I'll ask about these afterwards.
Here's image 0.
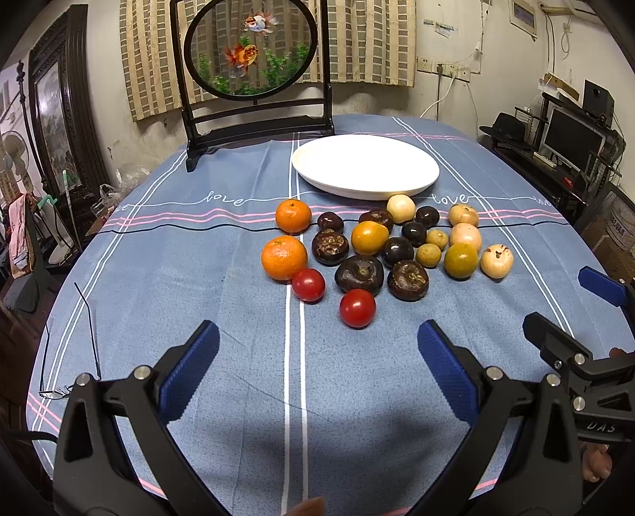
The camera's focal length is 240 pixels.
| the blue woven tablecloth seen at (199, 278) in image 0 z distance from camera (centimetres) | 25.0 |
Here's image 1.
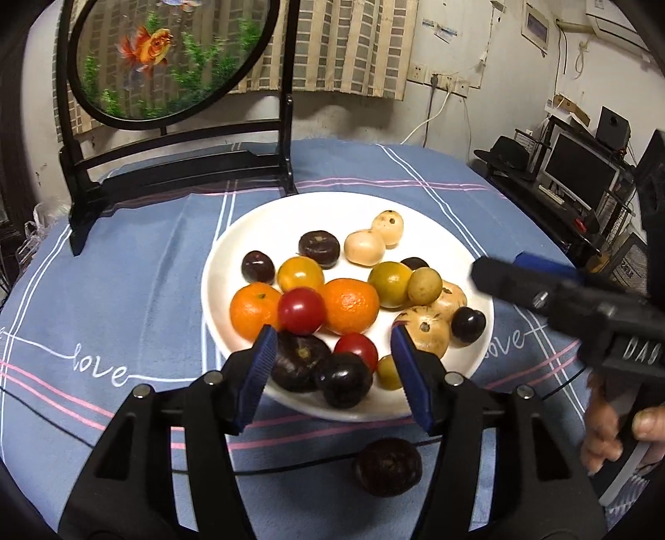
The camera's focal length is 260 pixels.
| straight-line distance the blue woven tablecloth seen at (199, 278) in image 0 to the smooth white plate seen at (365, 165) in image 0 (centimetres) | 34.0 |
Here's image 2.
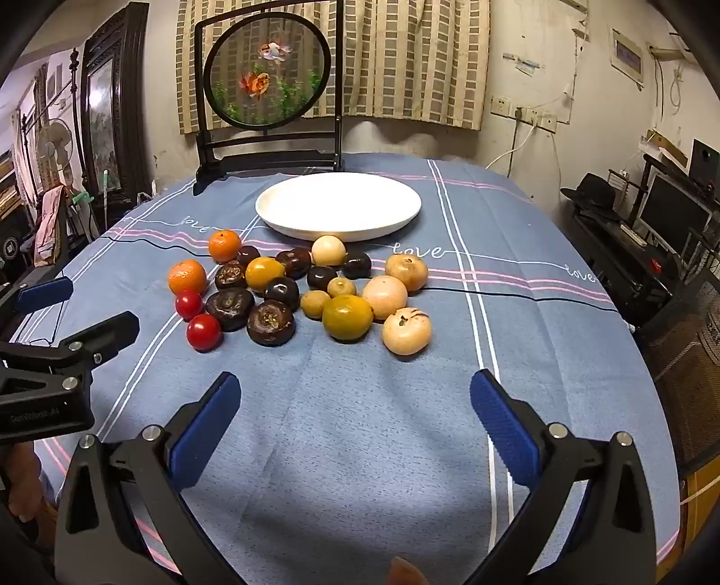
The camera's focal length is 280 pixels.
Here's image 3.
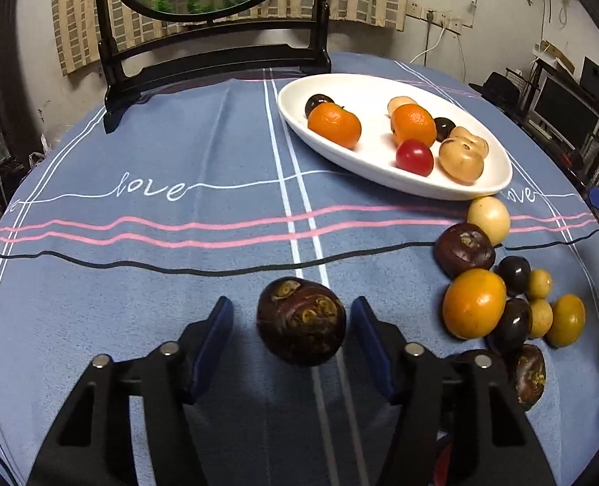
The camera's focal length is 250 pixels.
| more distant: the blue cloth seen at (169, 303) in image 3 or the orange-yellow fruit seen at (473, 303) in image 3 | blue cloth |
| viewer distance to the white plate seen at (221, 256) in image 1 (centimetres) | 21.0 |
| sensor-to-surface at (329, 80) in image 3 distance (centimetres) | 26.7 |
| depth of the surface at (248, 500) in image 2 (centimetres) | 12.6 |
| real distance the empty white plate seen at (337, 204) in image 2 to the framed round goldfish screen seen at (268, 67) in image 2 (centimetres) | 37.9 |
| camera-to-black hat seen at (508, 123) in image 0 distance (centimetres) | 84.5 |
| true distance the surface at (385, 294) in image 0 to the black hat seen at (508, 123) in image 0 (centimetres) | 132.5 |
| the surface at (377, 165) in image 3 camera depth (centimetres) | 14.2 |
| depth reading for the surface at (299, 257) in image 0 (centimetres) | 23.5 |
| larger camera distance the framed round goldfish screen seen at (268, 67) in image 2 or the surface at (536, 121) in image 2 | surface at (536, 121) in image 2 |
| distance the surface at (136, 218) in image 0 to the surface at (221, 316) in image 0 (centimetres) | 28.6 |
